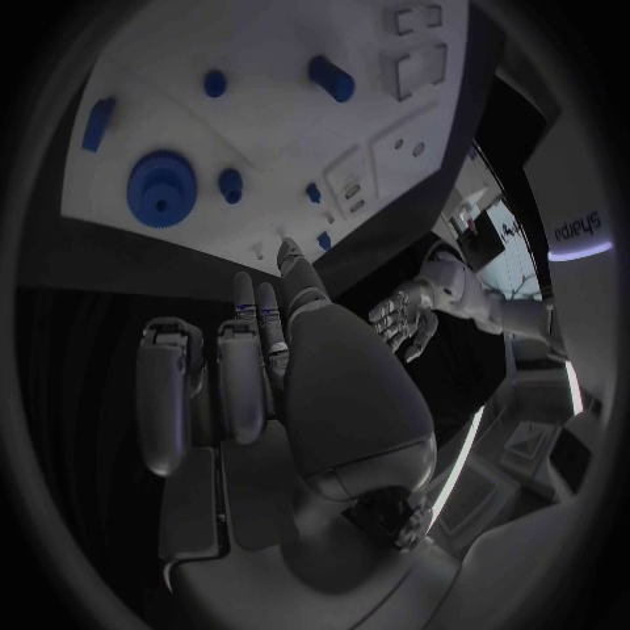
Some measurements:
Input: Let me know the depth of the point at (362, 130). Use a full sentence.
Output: Relative to the camera, the point at (362, 130) sits at a depth of 14.9 centimetres.
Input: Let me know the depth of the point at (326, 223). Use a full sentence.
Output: Relative to the camera, the point at (326, 223) sits at a depth of 27.4 centimetres.
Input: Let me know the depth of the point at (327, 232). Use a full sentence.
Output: Relative to the camera, the point at (327, 232) sits at a depth of 30.0 centimetres.
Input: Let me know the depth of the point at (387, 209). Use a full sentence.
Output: Relative to the camera, the point at (387, 209) sits at a depth of 32.1 centimetres.
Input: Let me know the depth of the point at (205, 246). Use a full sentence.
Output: Relative to the camera, the point at (205, 246) sits at a depth of 18.6 centimetres.
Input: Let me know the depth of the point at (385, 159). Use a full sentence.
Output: Relative to the camera, the point at (385, 159) sits at a depth of 18.9 centimetres.
